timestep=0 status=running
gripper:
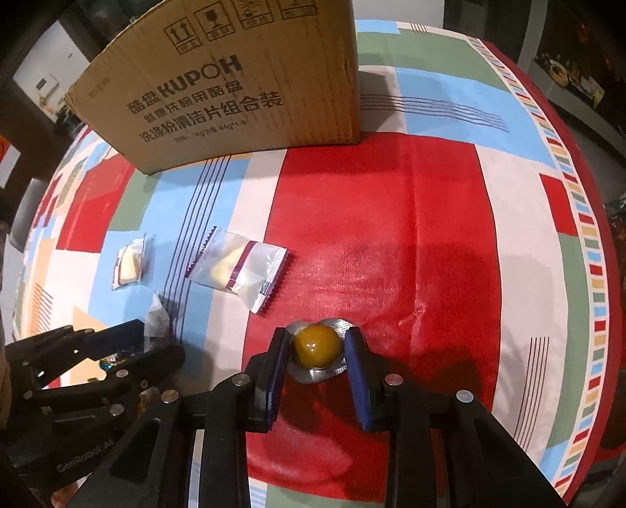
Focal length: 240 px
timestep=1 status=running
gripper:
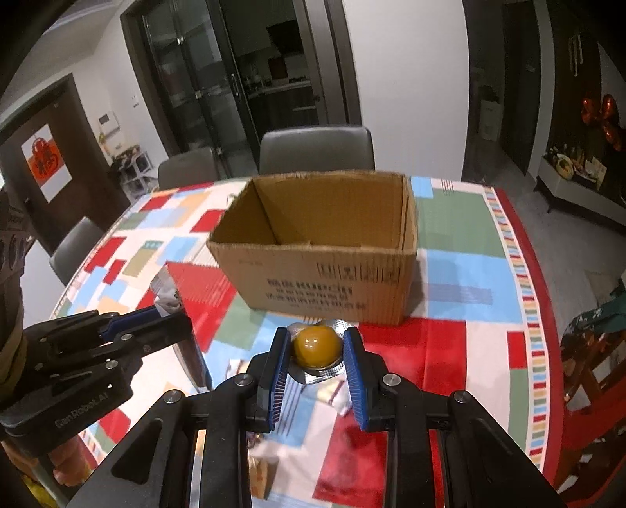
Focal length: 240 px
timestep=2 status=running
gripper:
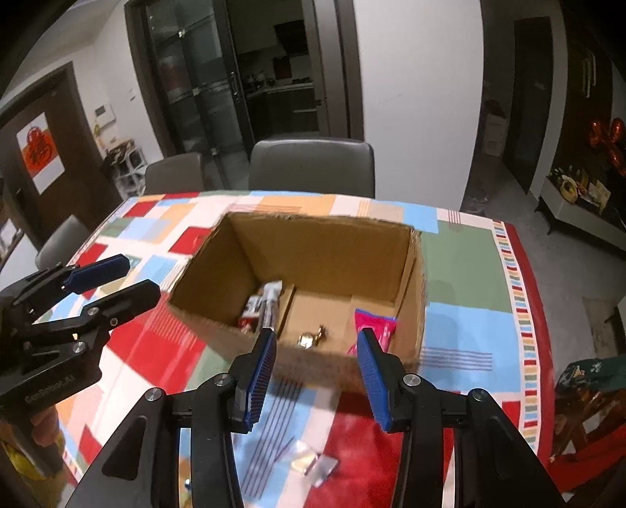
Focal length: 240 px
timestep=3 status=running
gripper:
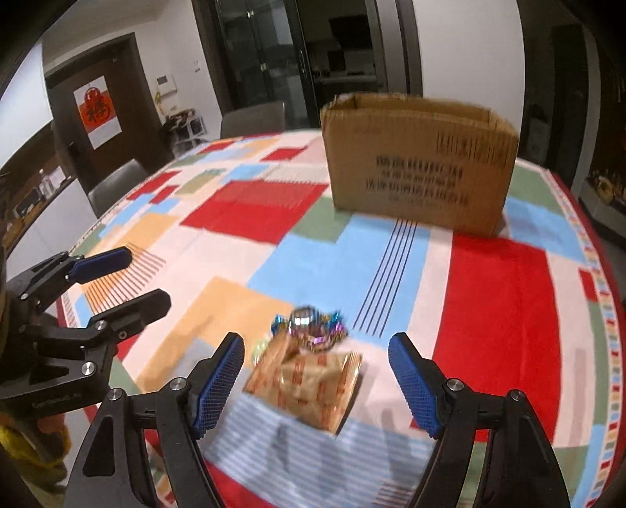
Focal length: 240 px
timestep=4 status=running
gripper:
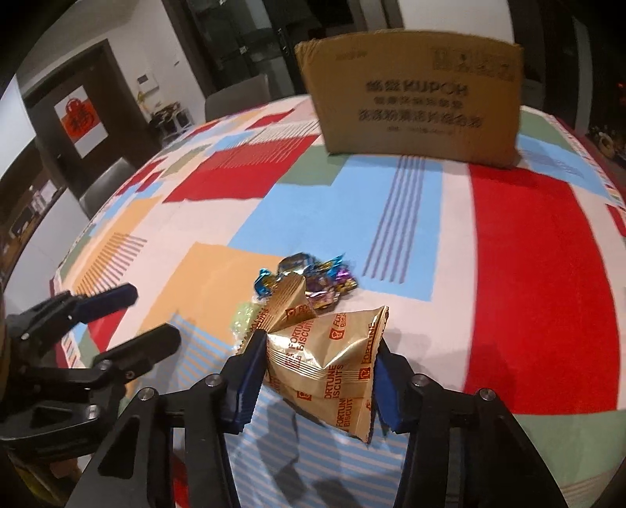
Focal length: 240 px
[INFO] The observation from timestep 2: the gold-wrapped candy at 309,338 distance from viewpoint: 31.7cm
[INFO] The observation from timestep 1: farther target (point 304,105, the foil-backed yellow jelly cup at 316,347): point 304,105
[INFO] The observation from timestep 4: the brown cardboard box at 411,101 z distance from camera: 18.3cm
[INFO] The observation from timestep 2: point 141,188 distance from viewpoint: 155.8cm
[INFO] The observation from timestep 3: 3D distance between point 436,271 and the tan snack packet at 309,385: 18.0cm
